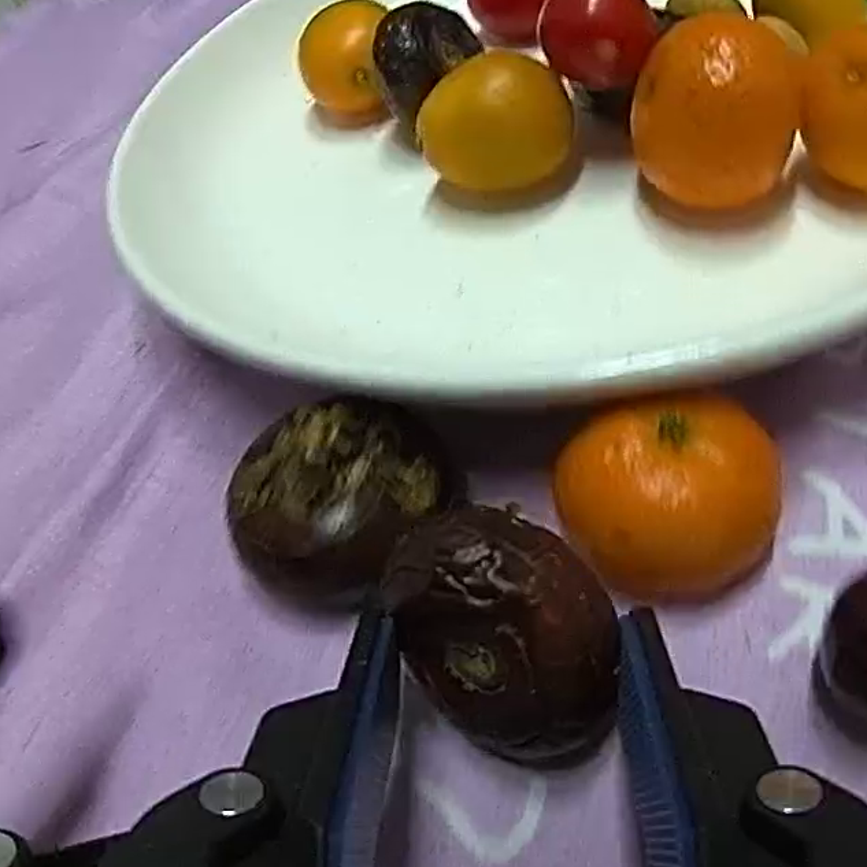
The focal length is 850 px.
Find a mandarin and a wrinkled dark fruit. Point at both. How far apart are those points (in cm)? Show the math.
Mandarin: pixel (666, 493), depth ≈ 12.9 cm
Wrinkled dark fruit: pixel (341, 500), depth ≈ 14.1 cm
Difference across the image ≈ 5.3 cm
Depth difference = 14.1 - 12.9 = 1.2 cm
Total distance = √(difference across the image² + depth difference²) = √(5.3² + 1.2²) = 5.4 cm
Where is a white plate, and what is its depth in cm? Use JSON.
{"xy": [307, 295], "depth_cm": 20.0}
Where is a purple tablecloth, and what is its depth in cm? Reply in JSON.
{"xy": [6, 295], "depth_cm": 24.2}
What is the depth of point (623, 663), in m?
0.11
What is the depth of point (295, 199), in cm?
22.9
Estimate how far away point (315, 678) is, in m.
0.15
